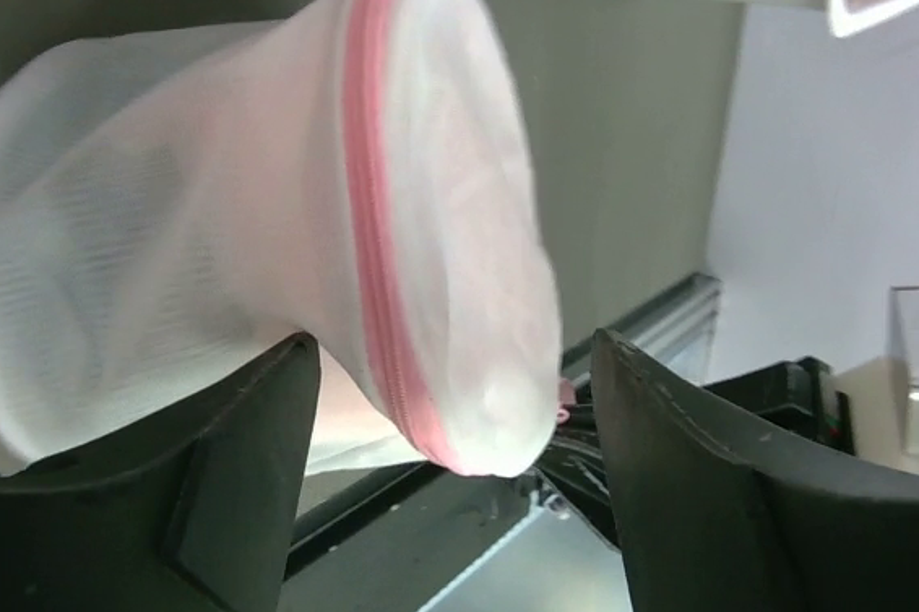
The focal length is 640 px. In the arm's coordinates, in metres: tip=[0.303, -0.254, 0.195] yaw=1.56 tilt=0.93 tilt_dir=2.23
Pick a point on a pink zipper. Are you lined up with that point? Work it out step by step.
Pink zipper: at (387, 343)
Going straight down, the gripper lands at: (148, 210)
Error right in the image ~ -0.021 m (measured parallel to the ground, though from here the point appears right of the landing spot)
Error up in the image ~ 0.009 m (measured parallel to the ground, though from here the point appears below the landing spot)
Image right, in the arm's axes = (cos(yaw), sin(yaw)) = (cos(1.56), sin(1.56)) = (0.011, 1.000)
Image up, in the arm's axes = (-sin(yaw), cos(yaw)) = (-1.000, 0.011)
Move = error right * image right + error up * image up = -0.021 * (0.011, 1.000) + 0.009 * (-1.000, 0.011) = (-0.009, -0.021) m
New position = tip + move = (0.303, -0.254) + (-0.009, -0.021) = (0.294, -0.275) m
Length of the move = sqrt((-0.009)**2 + (-0.021)**2) = 0.023 m
Lined up (within 0.02 m)? 0.023 >= 0.02, so no
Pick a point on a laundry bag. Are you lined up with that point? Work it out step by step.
Laundry bag: at (80, 215)
Going straight down, the gripper lands at: (148, 210)
Error right in the image ~ -0.047 m
Error up in the image ~ 0.023 m
Image right, in the arm's axes = (cos(yaw), sin(yaw)) = (cos(1.56), sin(1.56)) = (0.011, 1.000)
Image up, in the arm's axes = (-sin(yaw), cos(yaw)) = (-1.000, 0.011)
Move = error right * image right + error up * image up = -0.047 * (0.011, 1.000) + 0.023 * (-1.000, 0.011) = (-0.024, -0.047) m
New position = tip + move = (0.303, -0.254) + (-0.024, -0.047) = (0.279, -0.301) m
Length of the move = sqrt((-0.024)**2 + (-0.047)**2) = 0.053 m
Lined up (within 0.02 m)? 0.053 >= 0.02, so no
